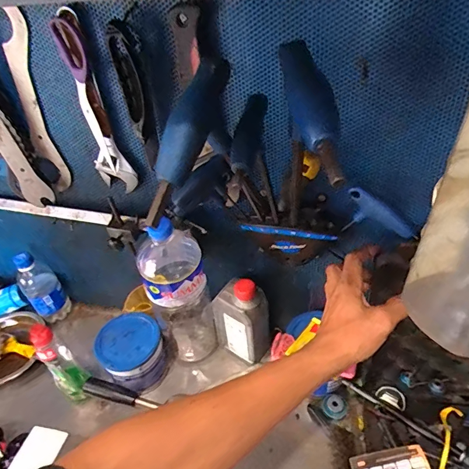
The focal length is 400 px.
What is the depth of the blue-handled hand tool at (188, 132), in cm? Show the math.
Edge pixels: (230, 65), (146, 225)
True size across the view: about 13.8 cm
Apparent size = sqrt((230 - 146)^2 + (225 - 65)^2) = 181 px
Distance = focal length * true size / apparent size = 400 * 13.8 / 181 = 30.5 cm
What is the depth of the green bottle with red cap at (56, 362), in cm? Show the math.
Edge pixels: (30, 327), (86, 397)
True size across the view: about 14.4 cm
Apparent size = sqrt((86 - 30)^2 + (397 - 327)^2) = 90 px
Distance = focal length * true size / apparent size = 400 * 14.4 / 90 = 64.0 cm
